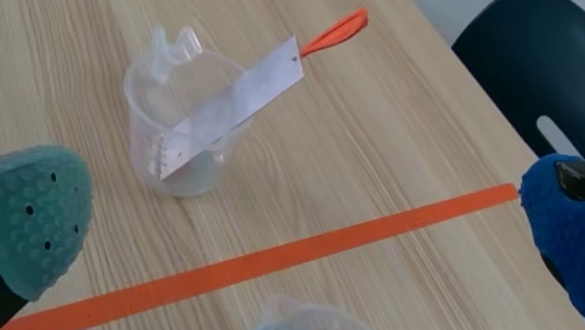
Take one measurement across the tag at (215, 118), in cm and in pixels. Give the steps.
True size ≈ 12.2 cm
Endpoints: (160, 160), (300, 55)
Size in the image = √((300 − 160)² + (160 − 55)²) = 175 px
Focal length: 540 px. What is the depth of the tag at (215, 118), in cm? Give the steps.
Distance = focal length × true size ÷ size in the image = 540 × 12.2 ÷ 175 = 37.6 cm
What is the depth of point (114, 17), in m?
0.519
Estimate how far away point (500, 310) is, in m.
0.467
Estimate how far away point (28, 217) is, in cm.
8.8
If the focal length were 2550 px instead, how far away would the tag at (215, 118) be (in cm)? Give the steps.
Distance = focal length × true size ÷ size in the image = 2550 × 12.2 ÷ 175 = 177.8 cm
